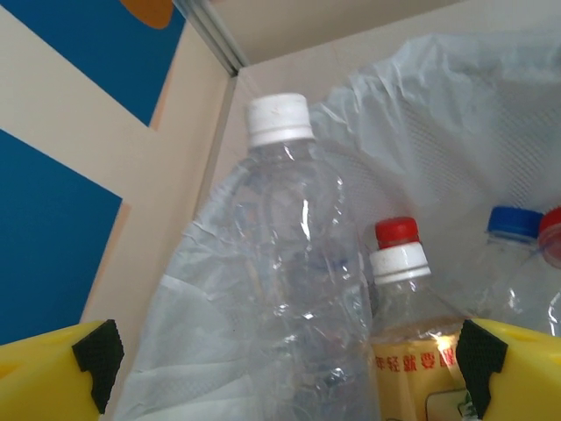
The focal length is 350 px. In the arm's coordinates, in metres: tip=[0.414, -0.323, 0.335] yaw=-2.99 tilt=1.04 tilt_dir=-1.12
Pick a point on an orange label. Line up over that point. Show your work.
Orange label: pixel (416, 379)
Spot straight below the gripper: (379, 369)
Offset right in the image ~ 0.018 m
Offset up in the image ~ -0.006 m
Image right, in the arm's axes = (cos(yaw), sin(yaw)) = (cos(-2.99), sin(-2.99)) = (-0.989, -0.151)
Image up, in the arm's axes = (-sin(yaw), cos(yaw)) = (0.151, -0.989)
Move = offset right * image right + offset up * image up = 0.018 * (-0.989, -0.151) + (-0.006) * (0.151, -0.989) = (-0.019, 0.003) m
New position = tip + move = (0.414, -0.323) + (-0.019, 0.003) = (0.395, -0.320) m
Length of the move = sqrt((-0.019)**2 + 0.003**2) = 0.019 m
Lined up already (within 0.02 m)? 0.019 < 0.02, so yes
